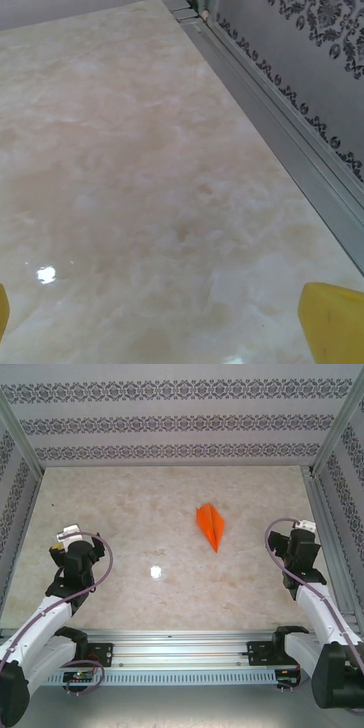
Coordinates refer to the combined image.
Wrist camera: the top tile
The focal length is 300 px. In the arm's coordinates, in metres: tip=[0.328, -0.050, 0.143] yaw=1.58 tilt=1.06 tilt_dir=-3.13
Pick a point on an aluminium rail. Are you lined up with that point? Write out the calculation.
Aluminium rail: at (304, 152)
Spot straight below the gripper: (154, 348)
Error right in the image: about 0.157 m
Error up in the image: about 0.177 m
Image right, in the arm's axes = (cos(yaw), sin(yaw)) = (cos(1.58), sin(1.58)) = (-0.009, 1.000)
Image up, in the arm's axes = (-sin(yaw), cos(yaw)) = (-1.000, -0.009)
Move = error right * image right + error up * image up = 0.157 * (-0.009, 1.000) + 0.177 * (-1.000, -0.009) = (-0.178, 0.155) m
New position = tip + move = (0.328, -0.050) + (-0.178, 0.155) = (0.150, 0.105) m
Length of the move = sqrt((-0.178)^2 + 0.155^2) = 0.236 m
Lined up (within 0.02 m)? 0.236 >= 0.02, so no
